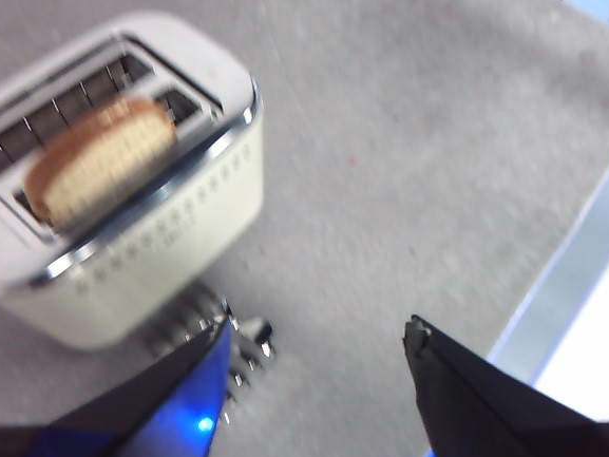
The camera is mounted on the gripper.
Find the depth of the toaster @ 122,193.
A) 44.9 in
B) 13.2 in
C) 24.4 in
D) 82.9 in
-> B) 13.2 in
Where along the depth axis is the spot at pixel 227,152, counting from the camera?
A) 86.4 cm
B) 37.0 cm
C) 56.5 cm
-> B) 37.0 cm
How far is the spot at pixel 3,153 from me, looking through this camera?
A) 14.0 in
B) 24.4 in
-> A) 14.0 in
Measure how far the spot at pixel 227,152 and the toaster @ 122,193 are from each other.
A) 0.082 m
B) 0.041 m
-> A) 0.082 m
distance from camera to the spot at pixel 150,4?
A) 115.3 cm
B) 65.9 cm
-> B) 65.9 cm
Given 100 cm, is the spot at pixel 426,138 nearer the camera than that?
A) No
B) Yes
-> B) Yes
